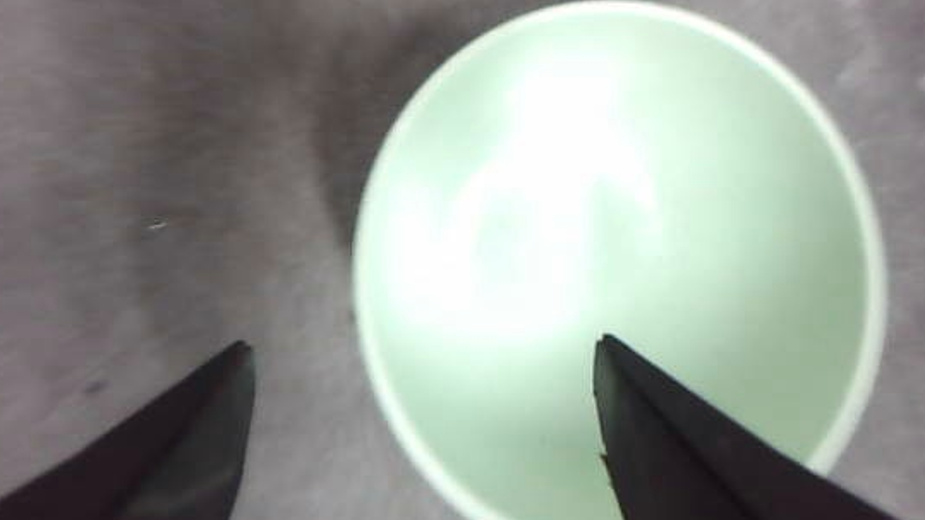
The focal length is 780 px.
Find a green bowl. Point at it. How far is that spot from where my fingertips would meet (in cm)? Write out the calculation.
Where the fingertips would meet: pixel (434, 361), depth ≈ 12.3 cm
Green bowl: pixel (611, 169), depth ≈ 24.6 cm
Ahead = object depth − fingertip depth = 24.6 − 12.3 = 12.3 cm
Right of the fingertips ≈ 5.7 cm
Down from the fingertips ≈ -3.1 cm
Total distance = √(ahead² + right² + down²) = √(12.3² + 5.7² + (-3.1)²) = 13.9 cm
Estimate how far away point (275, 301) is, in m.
0.233
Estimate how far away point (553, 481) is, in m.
0.201
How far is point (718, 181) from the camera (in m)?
0.235
